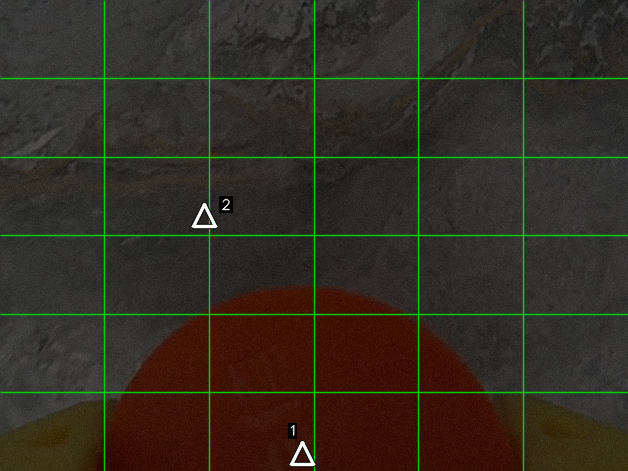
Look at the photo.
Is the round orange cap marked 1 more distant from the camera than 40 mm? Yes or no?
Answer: yes
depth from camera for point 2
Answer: 124 mm
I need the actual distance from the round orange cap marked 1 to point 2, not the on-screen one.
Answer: 59 mm
